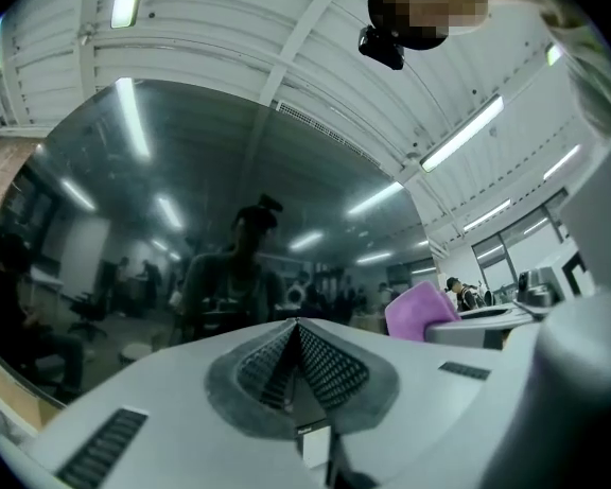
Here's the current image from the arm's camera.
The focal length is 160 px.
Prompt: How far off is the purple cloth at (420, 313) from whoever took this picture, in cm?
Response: 13.9 centimetres.

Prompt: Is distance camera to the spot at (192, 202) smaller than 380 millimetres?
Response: Yes.

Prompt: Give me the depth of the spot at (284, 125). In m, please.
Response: 0.382 metres.

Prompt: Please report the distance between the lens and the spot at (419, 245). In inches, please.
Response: 21.6 inches.

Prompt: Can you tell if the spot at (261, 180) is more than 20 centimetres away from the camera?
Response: Yes.

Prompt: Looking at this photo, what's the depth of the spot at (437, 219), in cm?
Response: 291.6 centimetres.

